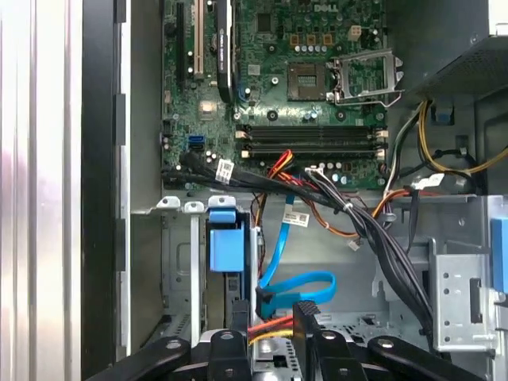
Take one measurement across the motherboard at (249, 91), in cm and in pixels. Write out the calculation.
Physical size ≈ 24.2 cm
Edge pixels: (163, 90), (390, 95)
Size in pixels = sqrt((390 - 163)^2 + (95 - 90)^2) = 227 px
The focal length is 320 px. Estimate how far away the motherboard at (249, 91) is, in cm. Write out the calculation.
Distance = focal length * physical size / size in pixels = 320 * 24.2 / 227 = 34.1 cm
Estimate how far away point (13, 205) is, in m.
0.357
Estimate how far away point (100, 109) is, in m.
0.185
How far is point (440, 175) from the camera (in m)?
0.260
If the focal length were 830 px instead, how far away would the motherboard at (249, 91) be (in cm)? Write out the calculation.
Distance = focal length * physical size / size in pixels = 830 * 24.2 / 227 = 88.5 cm
